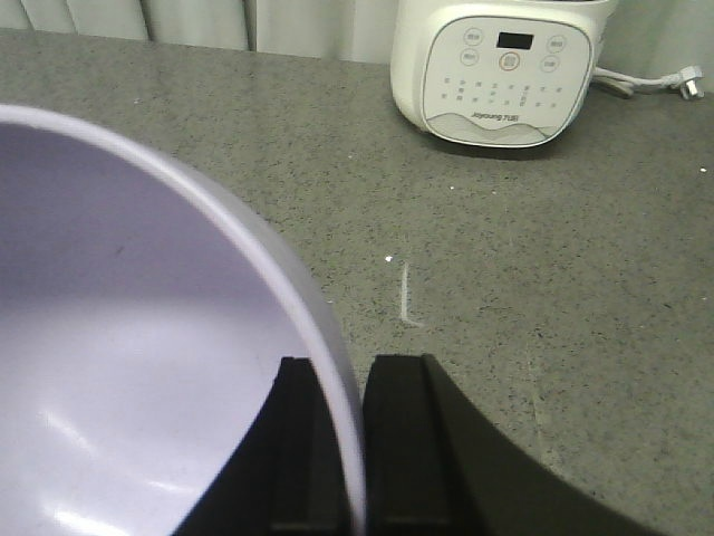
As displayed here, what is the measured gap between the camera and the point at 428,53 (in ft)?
1.686

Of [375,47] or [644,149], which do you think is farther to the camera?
[375,47]

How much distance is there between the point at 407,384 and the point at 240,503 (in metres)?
0.045

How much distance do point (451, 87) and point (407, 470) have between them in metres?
0.494

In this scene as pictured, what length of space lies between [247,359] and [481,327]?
1.047 feet

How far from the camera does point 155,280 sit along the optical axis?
147 millimetres

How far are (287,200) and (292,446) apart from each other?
457mm

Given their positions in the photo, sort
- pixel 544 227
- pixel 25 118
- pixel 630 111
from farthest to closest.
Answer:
pixel 630 111
pixel 544 227
pixel 25 118

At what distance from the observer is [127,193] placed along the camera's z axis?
0.417 ft

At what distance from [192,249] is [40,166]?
3.7 centimetres

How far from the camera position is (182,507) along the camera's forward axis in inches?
5.97

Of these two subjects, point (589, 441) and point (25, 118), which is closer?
point (25, 118)

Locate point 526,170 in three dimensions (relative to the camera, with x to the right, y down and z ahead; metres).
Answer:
(0.178, -0.083, 0.580)

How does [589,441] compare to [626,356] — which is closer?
[589,441]

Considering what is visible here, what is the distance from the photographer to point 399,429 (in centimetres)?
9.2

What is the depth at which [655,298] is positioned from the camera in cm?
46.9

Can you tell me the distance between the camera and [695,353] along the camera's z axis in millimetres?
432

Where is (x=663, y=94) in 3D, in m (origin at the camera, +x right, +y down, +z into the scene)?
(0.385, -0.195, 0.699)

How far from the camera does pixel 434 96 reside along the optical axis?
540 millimetres

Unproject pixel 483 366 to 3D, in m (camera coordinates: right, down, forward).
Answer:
(0.095, 0.088, 0.415)

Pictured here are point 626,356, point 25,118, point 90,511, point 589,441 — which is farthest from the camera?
point 626,356

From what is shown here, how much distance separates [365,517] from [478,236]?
0.452 m

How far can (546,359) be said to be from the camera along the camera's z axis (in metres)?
0.422
